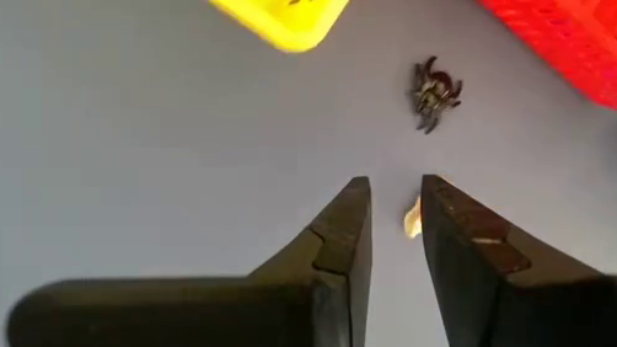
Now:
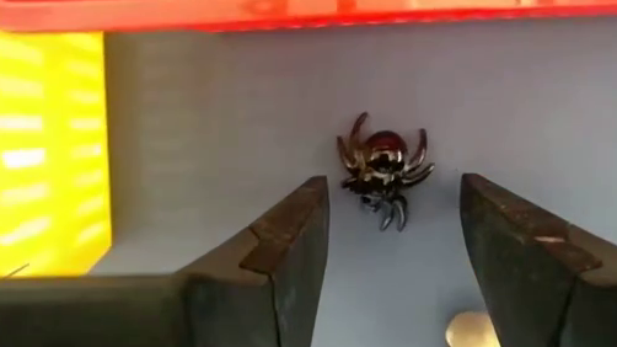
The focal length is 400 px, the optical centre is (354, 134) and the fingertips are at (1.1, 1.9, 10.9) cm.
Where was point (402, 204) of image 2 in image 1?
[435, 120]
